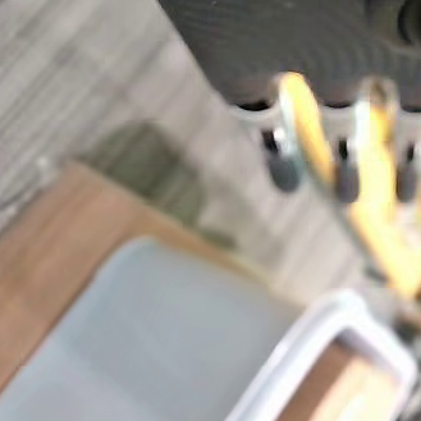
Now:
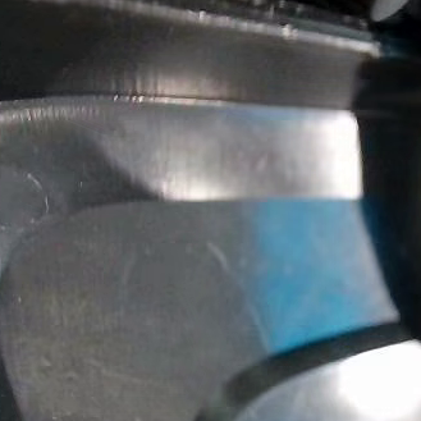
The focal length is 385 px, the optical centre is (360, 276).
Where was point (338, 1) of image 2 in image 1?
moved
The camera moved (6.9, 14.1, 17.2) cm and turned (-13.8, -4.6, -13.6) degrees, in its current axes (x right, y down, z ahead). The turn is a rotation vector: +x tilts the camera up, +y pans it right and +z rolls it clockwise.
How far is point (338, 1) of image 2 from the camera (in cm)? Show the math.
Same point in image 1: it moved, so can't triangulate
Depth ≈ 8.8 cm
